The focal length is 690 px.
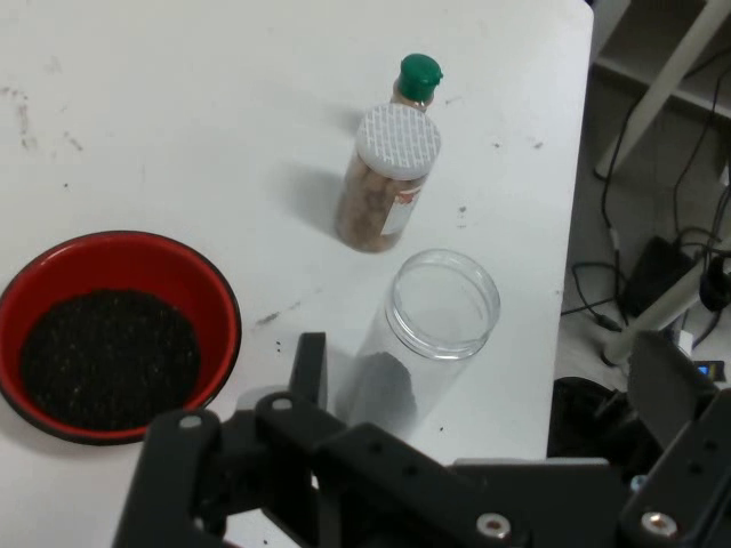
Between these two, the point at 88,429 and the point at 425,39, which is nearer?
the point at 88,429

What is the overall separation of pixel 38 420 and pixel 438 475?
38.2cm

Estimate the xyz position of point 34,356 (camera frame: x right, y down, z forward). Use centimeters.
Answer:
(-21.9, 5.5, 46.1)

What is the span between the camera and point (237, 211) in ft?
1.969

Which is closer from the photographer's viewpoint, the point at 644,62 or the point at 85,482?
the point at 85,482

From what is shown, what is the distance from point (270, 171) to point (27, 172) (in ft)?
0.654

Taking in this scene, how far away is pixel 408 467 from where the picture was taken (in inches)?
4.29

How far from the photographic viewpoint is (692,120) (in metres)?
1.685

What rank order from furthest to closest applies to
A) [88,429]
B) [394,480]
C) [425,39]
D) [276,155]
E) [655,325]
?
[655,325] → [425,39] → [276,155] → [88,429] → [394,480]

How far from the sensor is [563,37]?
2.743ft

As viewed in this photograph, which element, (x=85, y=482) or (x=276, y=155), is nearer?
(x=85, y=482)

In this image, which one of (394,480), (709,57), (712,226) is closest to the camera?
(394,480)

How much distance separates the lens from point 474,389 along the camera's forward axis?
55.9 cm

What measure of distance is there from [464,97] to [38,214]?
1.426ft

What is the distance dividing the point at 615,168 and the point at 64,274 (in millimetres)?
1265

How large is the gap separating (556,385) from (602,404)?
7.3cm

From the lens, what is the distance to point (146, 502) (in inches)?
4.17

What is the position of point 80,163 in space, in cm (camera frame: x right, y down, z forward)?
(-24.3, -9.3, 59.1)

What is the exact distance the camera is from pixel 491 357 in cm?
57.9

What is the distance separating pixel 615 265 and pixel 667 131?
459 millimetres

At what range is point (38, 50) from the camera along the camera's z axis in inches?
25.44

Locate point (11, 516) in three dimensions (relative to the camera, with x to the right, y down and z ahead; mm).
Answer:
(-223, 153, 437)

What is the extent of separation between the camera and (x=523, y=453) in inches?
21.20
